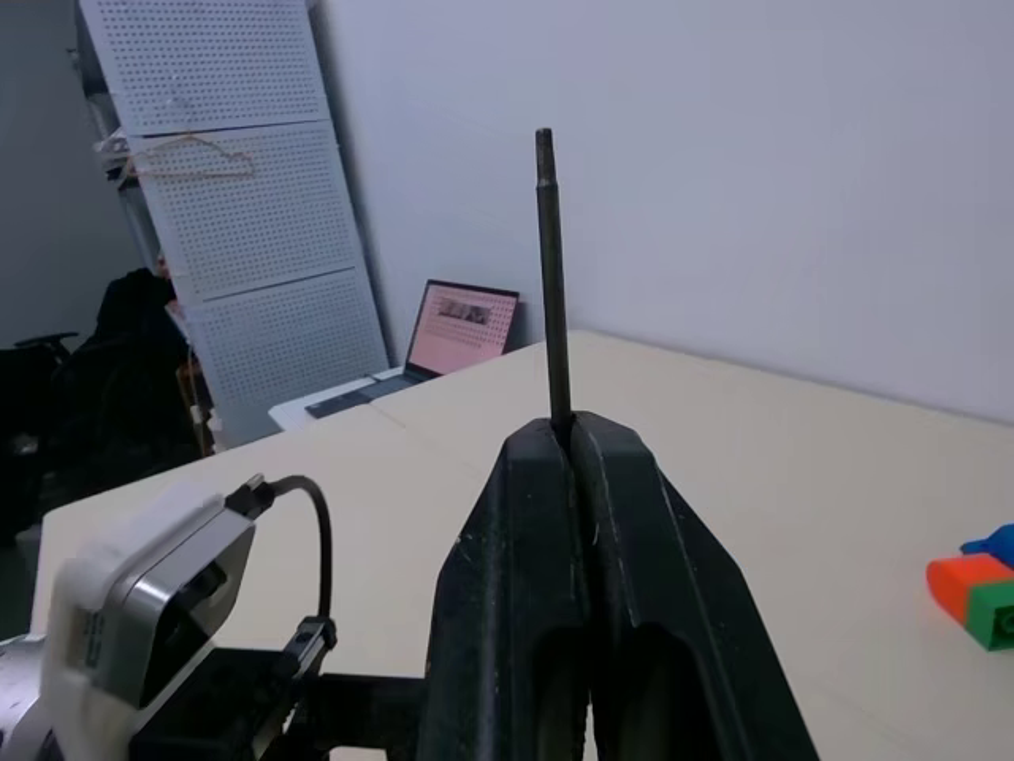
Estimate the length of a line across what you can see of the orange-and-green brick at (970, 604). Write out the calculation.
Real span ≈ 4.4 cm
Edges: (970, 555), (970, 633)
Apparent span = 633 - 555 = 78 px
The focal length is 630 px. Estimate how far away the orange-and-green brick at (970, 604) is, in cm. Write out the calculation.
Distance = focal length * real span / apparent span = 630 * 4.4 / 78 = 35.5 cm
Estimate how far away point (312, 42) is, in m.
1.317
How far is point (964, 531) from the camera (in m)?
0.428
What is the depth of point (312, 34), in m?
1.338
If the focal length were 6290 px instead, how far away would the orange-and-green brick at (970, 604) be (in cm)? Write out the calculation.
Distance = focal length * real span / apparent span = 6290 * 4.4 / 78 = 354.8 cm
